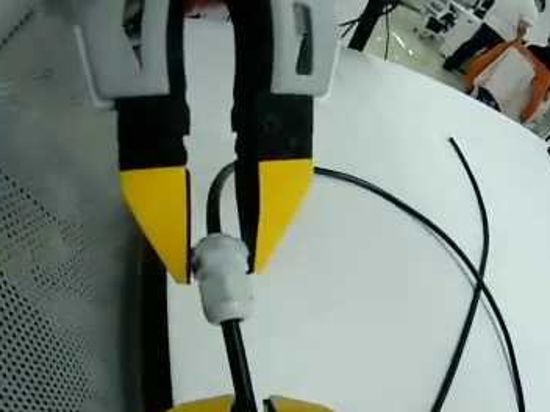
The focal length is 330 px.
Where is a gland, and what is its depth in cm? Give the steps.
Pixel: (222, 275)
Edge pixels: (215, 235), (229, 321)
Apparent span = √((229 − 215)² + (321 − 235)²) = 87 px
True span ≈ 3.0 cm
Depth = focal length × true span / apparent span = 330 × 3.0 / 87 = 11.4 cm
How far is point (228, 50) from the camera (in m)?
0.364
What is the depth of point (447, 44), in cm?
314.7
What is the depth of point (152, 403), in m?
0.181
